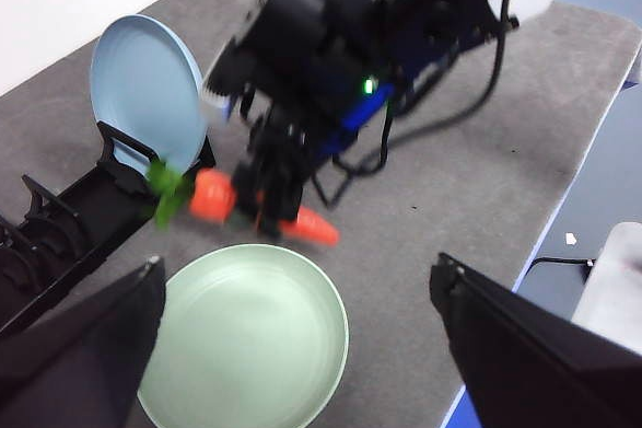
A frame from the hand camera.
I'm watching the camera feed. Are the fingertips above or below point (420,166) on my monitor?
In the photo, the fingertips are below point (420,166).

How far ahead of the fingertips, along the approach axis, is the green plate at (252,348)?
Close to 26.9 centimetres.

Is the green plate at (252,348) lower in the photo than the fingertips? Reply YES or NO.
YES.

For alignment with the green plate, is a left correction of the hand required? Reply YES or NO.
YES

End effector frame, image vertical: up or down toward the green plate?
Down, toward the green plate.

